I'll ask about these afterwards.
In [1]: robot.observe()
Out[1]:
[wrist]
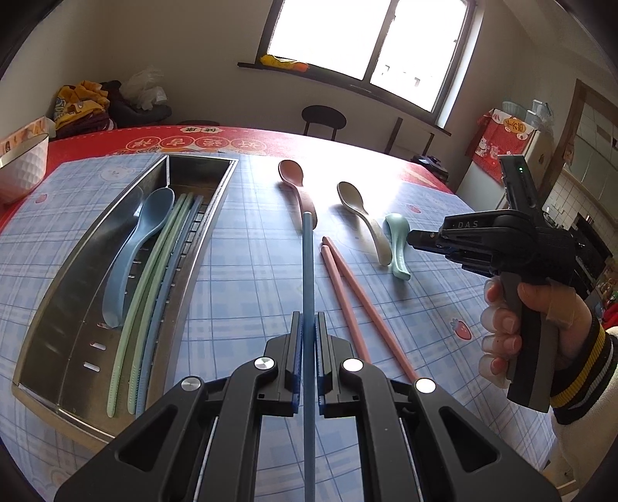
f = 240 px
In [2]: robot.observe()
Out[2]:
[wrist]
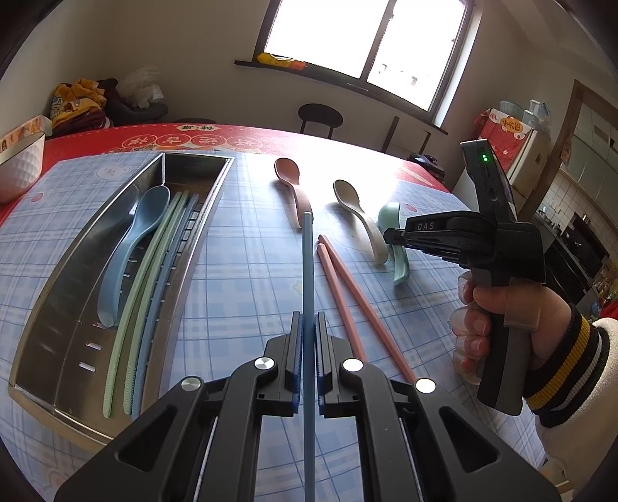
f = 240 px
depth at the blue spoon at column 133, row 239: 149 mm.
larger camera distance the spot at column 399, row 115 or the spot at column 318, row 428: The spot at column 399, row 115.
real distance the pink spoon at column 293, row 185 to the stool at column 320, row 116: 1079 mm.
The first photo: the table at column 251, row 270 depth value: 190 mm.
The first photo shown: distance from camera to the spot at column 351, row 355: 87 mm.
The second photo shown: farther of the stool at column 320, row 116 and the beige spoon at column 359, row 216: The stool.
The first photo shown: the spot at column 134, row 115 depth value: 628 mm.
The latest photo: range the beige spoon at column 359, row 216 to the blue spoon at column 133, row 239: 234 mm.
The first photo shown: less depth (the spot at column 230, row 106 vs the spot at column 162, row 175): The spot at column 162, row 175.
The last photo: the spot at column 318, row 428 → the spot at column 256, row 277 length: 120 mm.
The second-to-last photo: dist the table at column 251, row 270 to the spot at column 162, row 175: 169 mm.
